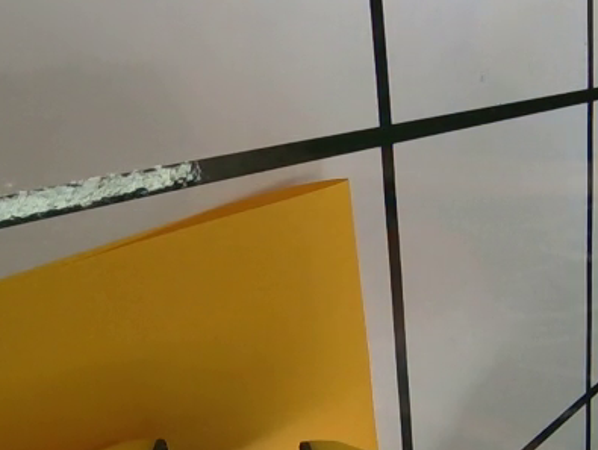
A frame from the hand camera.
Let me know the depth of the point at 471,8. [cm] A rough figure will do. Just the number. 15
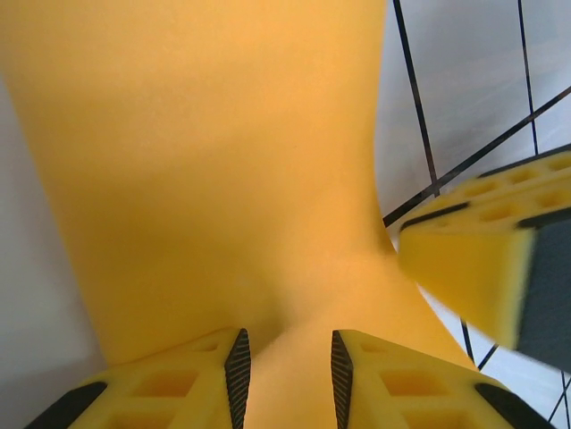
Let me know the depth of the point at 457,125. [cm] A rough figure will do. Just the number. 15
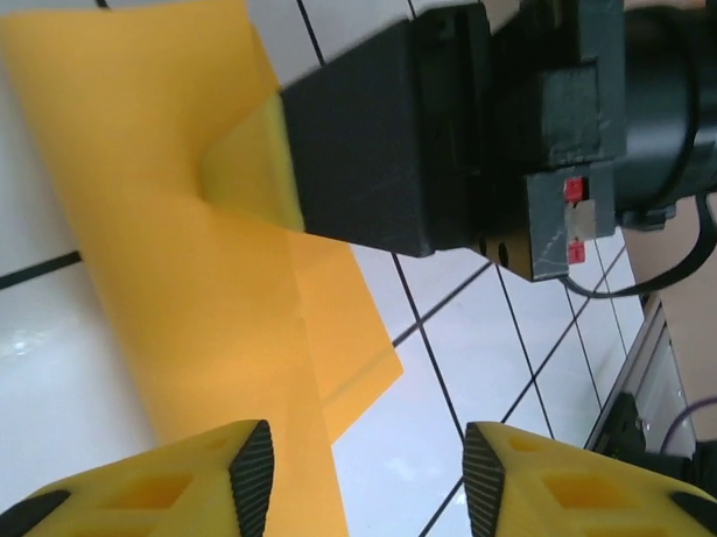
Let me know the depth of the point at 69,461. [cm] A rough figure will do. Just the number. 14
